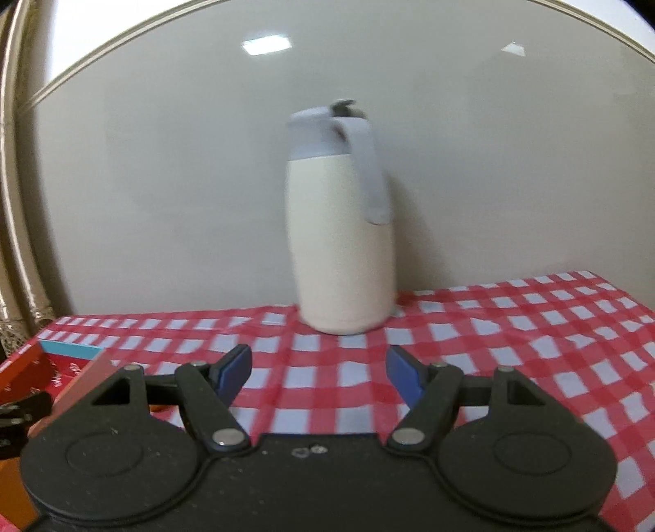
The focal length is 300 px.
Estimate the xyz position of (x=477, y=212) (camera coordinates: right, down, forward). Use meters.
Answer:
(0.249, -0.101, 0.424)

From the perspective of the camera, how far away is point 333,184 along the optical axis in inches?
12.05

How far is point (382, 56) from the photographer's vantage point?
35.9cm

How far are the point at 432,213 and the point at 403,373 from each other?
37.6 cm

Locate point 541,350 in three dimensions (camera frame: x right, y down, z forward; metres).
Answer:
(0.243, 0.080, 0.259)

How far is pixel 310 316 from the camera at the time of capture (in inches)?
14.75

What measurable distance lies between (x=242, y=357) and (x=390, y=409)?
0.565ft

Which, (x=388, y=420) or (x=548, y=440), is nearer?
(x=548, y=440)

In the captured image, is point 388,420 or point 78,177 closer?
point 388,420

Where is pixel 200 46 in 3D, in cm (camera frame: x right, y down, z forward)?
(-19.4, -38.1, 36.7)

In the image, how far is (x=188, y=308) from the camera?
0.529 meters

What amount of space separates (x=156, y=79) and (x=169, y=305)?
424mm

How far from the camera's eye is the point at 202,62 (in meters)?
0.379

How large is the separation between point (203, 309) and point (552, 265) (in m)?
0.647

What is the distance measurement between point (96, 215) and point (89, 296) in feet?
0.652

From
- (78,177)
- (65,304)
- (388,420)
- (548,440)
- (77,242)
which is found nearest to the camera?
(548,440)

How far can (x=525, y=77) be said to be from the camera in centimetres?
33.5

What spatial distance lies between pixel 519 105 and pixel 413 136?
8.06 inches

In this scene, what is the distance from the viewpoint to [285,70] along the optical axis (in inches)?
14.94

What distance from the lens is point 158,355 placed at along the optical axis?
35.6cm

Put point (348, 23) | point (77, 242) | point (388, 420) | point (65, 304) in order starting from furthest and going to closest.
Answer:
point (65, 304), point (77, 242), point (348, 23), point (388, 420)

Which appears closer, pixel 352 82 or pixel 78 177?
pixel 352 82

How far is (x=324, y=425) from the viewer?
0.764 feet
